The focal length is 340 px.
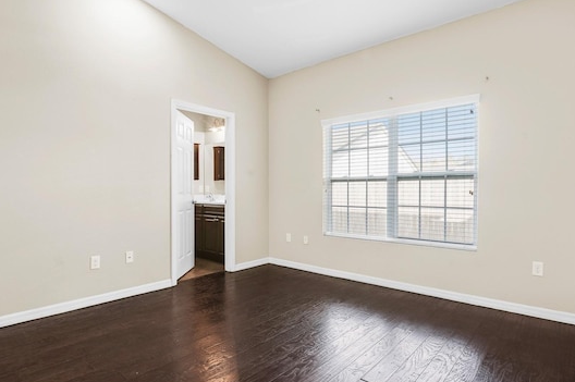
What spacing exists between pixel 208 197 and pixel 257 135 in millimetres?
1766

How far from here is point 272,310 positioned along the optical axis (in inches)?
121

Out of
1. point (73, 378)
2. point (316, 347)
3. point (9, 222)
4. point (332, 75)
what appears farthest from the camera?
point (332, 75)

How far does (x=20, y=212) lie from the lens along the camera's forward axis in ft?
9.36

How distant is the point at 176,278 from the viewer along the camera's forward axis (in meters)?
4.01

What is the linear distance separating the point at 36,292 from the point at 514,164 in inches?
169

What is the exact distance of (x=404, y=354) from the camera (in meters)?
2.23

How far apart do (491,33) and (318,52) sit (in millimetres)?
1859

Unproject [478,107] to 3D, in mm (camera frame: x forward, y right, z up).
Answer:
(3118, 1792, 784)

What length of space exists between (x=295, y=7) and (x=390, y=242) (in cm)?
265

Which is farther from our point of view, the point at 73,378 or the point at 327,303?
the point at 327,303

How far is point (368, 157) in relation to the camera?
156 inches

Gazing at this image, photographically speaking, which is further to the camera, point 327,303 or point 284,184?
point 284,184

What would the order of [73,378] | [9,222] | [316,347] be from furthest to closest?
[9,222], [316,347], [73,378]

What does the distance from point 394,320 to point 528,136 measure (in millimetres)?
1954

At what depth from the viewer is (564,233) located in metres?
2.70

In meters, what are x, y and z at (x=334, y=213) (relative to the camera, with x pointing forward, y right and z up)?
(4.31, 0.61, -0.30)

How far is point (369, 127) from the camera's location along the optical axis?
13.0 ft

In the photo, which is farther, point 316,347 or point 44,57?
point 44,57

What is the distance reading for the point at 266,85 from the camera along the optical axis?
5039mm

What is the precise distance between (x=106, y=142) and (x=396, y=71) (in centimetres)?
311

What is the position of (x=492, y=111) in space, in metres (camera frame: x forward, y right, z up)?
(3.04, 1.88, 0.72)

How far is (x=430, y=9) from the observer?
3.12 meters
